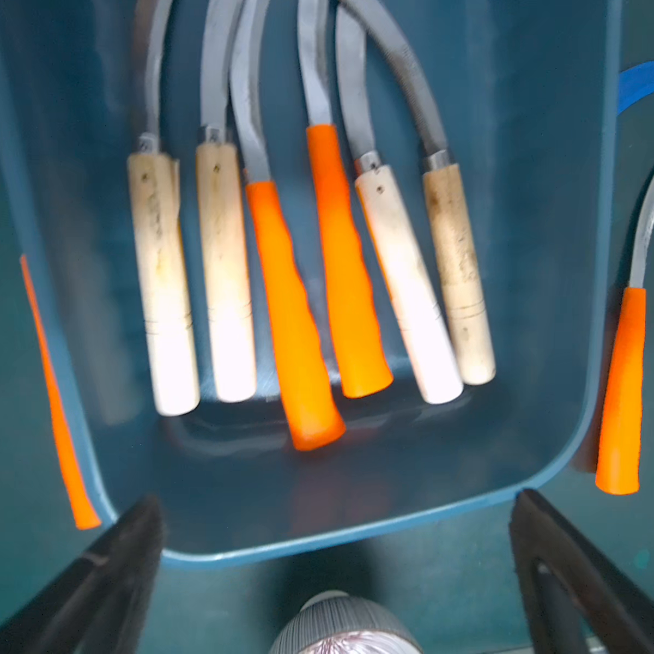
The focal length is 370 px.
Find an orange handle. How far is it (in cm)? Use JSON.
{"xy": [315, 421], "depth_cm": 21.1}
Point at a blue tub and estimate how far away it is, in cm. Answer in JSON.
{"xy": [519, 60], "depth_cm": 18.3}
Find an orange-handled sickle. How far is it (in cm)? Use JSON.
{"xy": [366, 373], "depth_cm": 21.5}
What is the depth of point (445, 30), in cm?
20.6
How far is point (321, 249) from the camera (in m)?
0.219
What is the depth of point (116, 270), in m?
0.186
